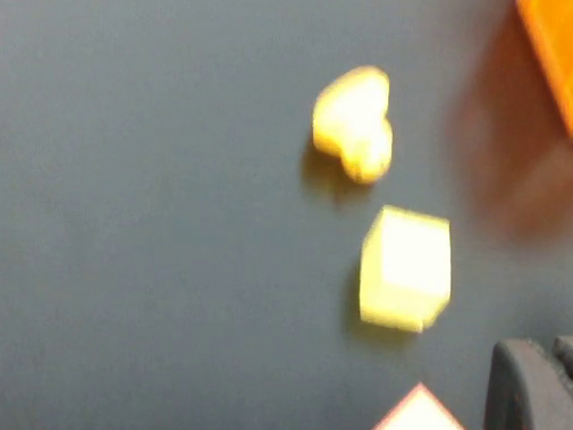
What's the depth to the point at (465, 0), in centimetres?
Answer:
About 55.0 centimetres.
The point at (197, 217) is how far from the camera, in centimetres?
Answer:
About 38.1 centimetres.
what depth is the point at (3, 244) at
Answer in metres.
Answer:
About 0.346 metres.
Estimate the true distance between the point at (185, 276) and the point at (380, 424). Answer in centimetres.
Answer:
About 12.4 centimetres.
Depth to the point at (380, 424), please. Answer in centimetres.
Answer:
About 33.7 centimetres.
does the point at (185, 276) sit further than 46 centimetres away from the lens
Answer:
No.
